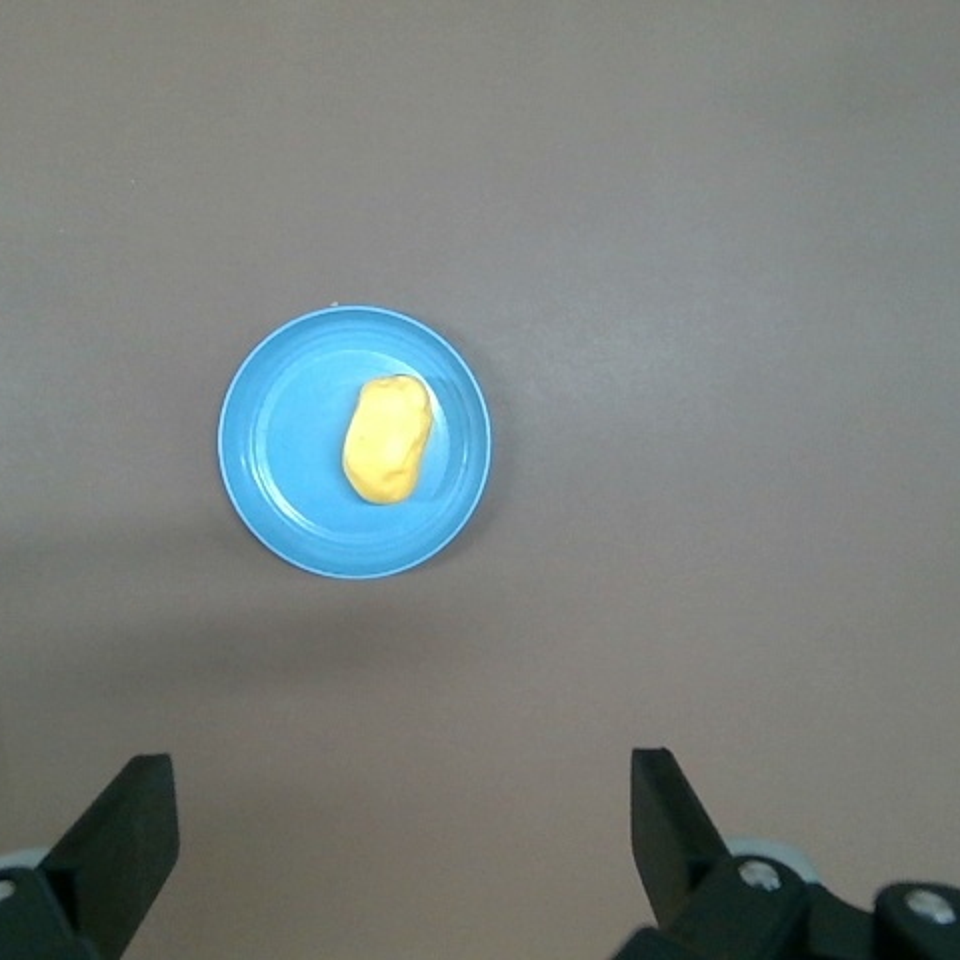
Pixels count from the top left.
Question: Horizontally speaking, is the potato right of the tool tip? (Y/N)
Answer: N

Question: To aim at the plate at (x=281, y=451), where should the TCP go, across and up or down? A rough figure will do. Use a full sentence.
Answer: Getting the TCP in line with the plate takes 5 inches left and 1 inch up.

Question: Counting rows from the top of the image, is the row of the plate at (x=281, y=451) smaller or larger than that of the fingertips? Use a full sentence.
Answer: The row number is smaller for the plate at (x=281, y=451).

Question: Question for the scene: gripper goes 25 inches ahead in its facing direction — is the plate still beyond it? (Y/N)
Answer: N

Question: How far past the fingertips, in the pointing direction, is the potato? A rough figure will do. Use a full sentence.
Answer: Moving straight along its axis, the tool tip reaches the level of the potato after 15 inches.

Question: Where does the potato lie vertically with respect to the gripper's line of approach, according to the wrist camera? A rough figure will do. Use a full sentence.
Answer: In the end effector frame, the vertical misalignment between the approach axis and the potato is 2 inches up.

